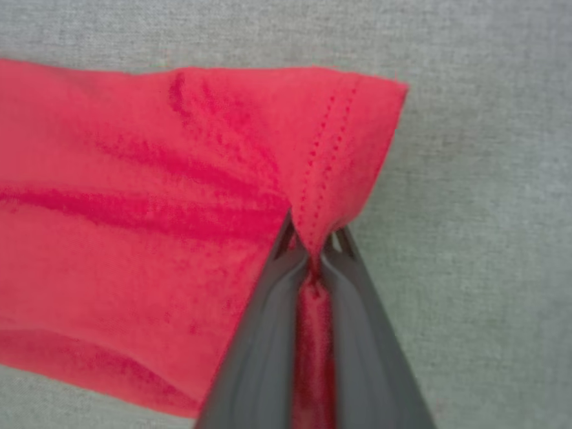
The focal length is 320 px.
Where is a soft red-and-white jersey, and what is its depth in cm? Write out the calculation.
Position in the image: (92, 189)
Edges: (141, 406), (152, 74)
Apparent span = √((152 − 141)² + (406 − 74)²) = 332 px
Physical span ≈ 13.5 cm
Distance = focal length × physical span / apparent span = 320 × 13.5 / 332 = 13.0 cm
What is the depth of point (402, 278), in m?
0.120
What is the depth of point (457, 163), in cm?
11.8
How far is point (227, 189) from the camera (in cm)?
11.9
